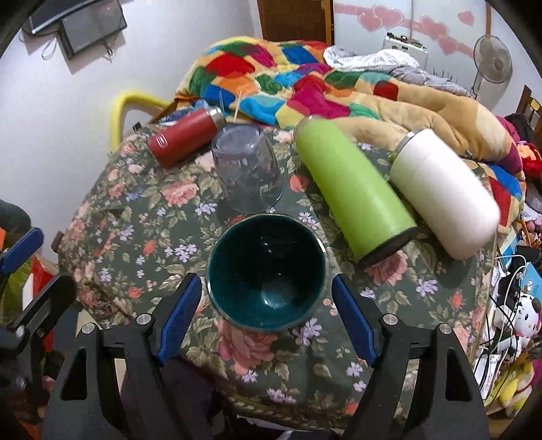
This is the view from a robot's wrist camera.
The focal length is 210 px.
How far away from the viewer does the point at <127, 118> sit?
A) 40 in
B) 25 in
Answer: A) 40 in
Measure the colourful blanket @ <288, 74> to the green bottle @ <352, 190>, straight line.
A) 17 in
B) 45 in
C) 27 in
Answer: C) 27 in
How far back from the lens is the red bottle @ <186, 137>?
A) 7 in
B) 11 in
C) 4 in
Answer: B) 11 in
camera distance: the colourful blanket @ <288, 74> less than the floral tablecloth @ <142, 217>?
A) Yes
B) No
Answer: B) No
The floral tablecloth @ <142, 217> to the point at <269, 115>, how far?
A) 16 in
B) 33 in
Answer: A) 16 in
